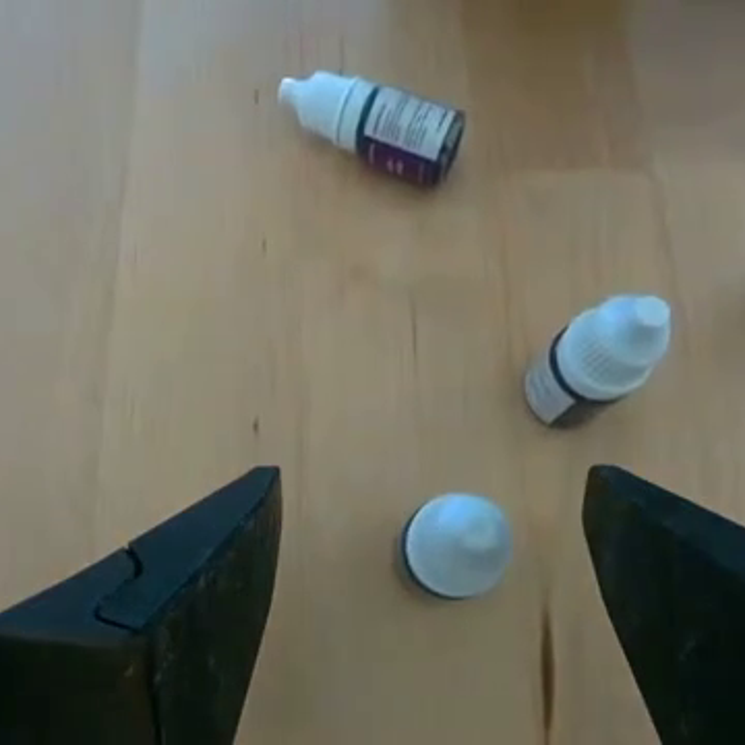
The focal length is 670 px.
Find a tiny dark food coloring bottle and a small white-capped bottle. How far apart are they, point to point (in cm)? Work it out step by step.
Tiny dark food coloring bottle: pixel (381, 123), depth ≈ 16.0 cm
Small white-capped bottle: pixel (607, 350), depth ≈ 12.1 cm
Difference across the image ≈ 6.8 cm
Depth difference = 16.0 − 12.1 = 3.9 cm
Distance = √(difference across the image² + depth difference²) = √(6.8² + 3.9²) = 7.8 cm
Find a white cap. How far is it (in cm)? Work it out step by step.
Pixel: (456, 534)
Opposite edges: (405, 554), (507, 537)
Apparent size = √((507 − 405)² + (554 − 537)²) = 103 px
True size ≈ 2.1 cm
Distance from the camera = focal length × true size ÷ apparent size = 670 × 2.1 ÷ 103 = 13.7 cm
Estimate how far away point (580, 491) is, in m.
0.148
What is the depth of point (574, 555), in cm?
14.2
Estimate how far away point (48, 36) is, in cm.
19.3
